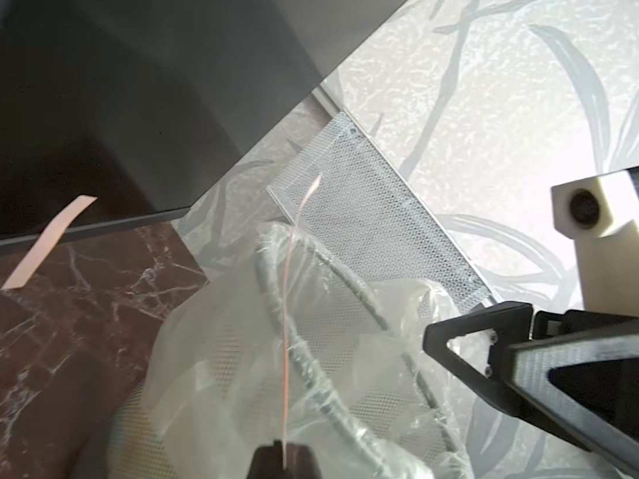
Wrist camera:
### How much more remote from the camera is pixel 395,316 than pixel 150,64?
Around 23.4 cm, I think.

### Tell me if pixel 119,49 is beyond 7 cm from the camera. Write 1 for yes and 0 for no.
1

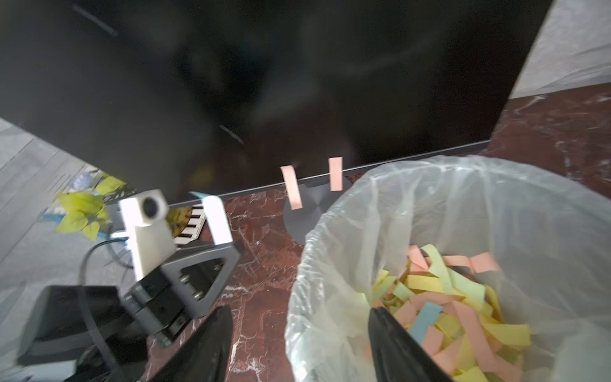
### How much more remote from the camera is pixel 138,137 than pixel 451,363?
Around 4.6 cm, I think.

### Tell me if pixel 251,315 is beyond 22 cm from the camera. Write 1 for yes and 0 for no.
1

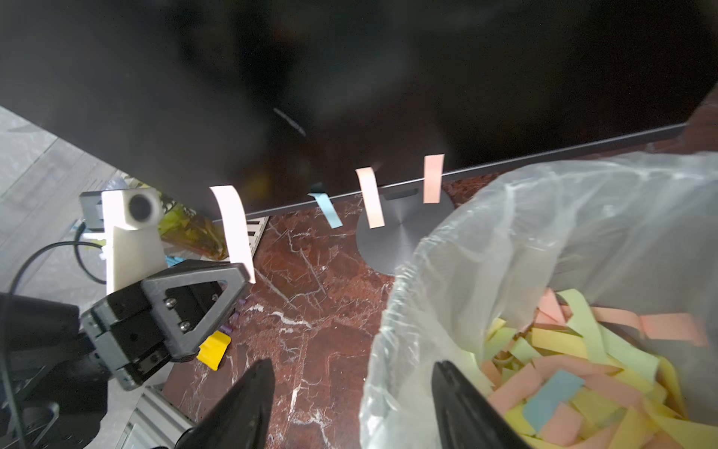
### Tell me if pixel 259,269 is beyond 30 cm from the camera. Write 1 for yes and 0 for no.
1

